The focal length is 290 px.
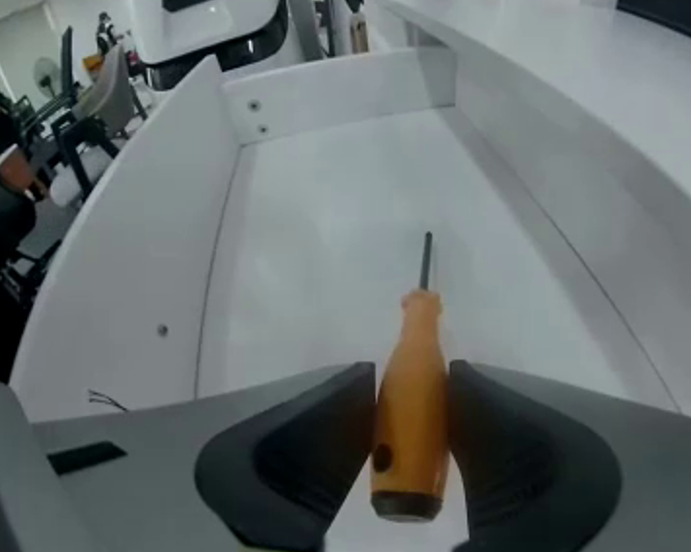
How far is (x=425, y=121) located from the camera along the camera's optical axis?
1.000 ft

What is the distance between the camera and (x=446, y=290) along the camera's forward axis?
0.613 feet

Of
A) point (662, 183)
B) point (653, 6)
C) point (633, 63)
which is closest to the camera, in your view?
point (662, 183)

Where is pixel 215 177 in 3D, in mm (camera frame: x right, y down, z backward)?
(-129, -89, -274)

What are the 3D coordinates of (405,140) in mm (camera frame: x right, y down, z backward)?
(61, -145, -288)

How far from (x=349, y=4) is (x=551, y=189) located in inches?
41.00

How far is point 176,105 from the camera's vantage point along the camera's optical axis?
209 mm

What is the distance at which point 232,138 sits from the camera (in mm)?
320

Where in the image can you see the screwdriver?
(409, 399)

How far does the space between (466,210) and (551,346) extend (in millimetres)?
124

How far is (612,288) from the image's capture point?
0.474 feet

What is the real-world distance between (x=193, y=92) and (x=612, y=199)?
0.346 metres

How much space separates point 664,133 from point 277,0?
3.713 feet

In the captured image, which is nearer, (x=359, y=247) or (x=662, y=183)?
(x=662, y=183)

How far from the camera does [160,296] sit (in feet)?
0.584

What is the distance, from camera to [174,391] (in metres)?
0.169

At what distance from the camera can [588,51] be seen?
0.113m
